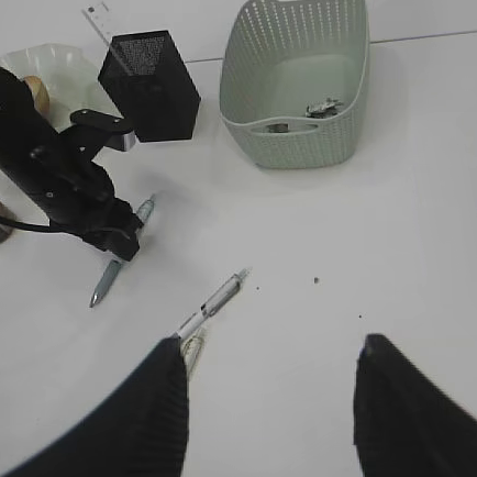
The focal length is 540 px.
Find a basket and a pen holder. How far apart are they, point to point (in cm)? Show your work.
Basket: at (296, 56), depth ~ 70.1 cm
Pen holder: at (152, 78), depth ~ 59.5 cm
Gap in the image plane ~ 17.3 cm
Depth gap = 70.1 - 59.5 = 10.6 cm
Straight-line distance = sqrt(gap in the image plane**2 + depth gap**2) = sqrt(17.3**2 + 10.6**2) = 20.3 cm
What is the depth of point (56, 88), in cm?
78.1
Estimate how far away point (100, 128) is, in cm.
47.9
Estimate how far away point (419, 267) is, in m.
0.522
